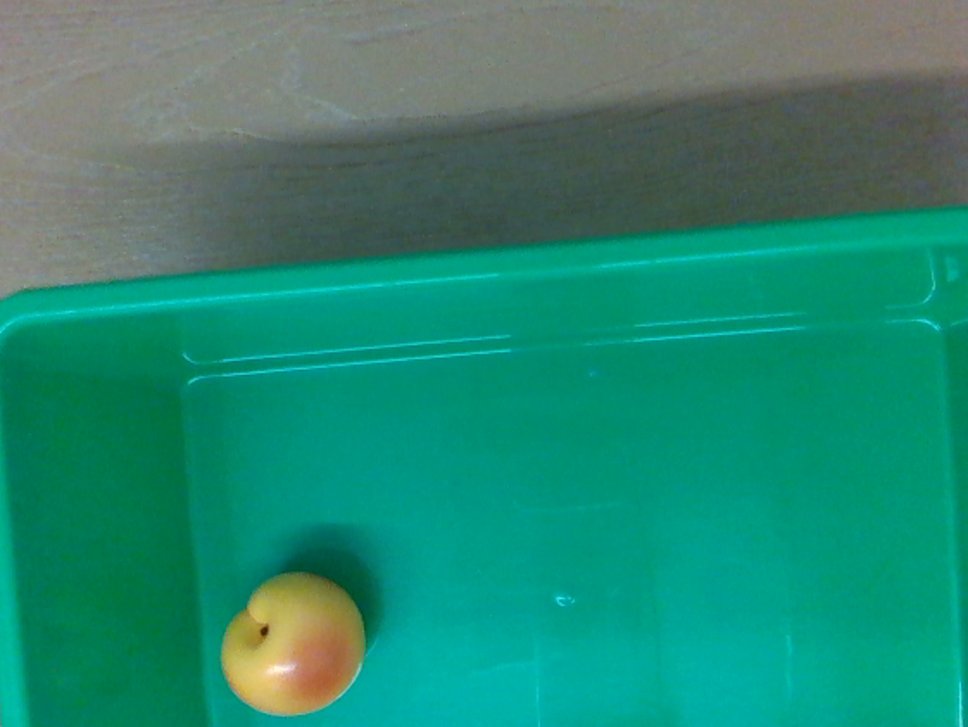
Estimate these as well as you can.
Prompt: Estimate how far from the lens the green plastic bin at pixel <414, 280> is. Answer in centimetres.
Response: 35.4 cm.

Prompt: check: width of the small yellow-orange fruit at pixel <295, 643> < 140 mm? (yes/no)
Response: yes

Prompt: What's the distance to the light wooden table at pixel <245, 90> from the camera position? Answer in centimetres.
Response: Depth: 48.3 cm.

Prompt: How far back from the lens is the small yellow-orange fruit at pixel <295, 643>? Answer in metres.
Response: I'd estimate 0.440 m.

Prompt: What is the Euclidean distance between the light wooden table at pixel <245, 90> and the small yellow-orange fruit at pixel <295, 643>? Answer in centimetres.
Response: Looks like 24.8 cm.

